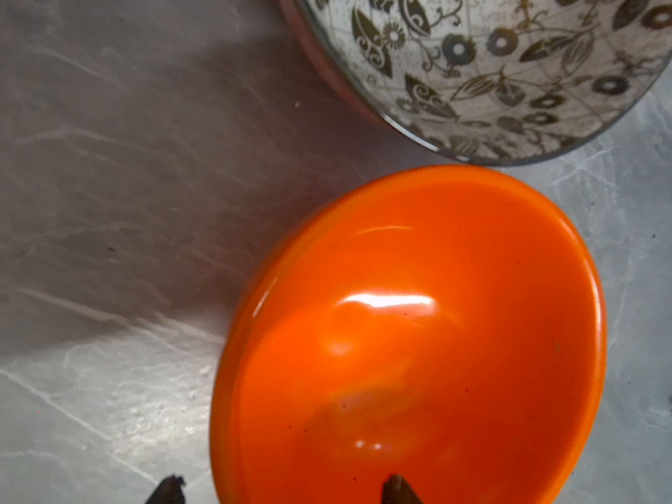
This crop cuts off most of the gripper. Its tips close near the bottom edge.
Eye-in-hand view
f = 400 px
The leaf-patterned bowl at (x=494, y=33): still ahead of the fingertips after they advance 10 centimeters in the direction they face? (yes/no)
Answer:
No
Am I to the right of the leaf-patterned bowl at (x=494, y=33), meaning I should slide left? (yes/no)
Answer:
No
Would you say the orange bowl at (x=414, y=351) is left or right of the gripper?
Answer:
right
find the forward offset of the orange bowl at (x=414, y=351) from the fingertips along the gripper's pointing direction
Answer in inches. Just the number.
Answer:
1.8
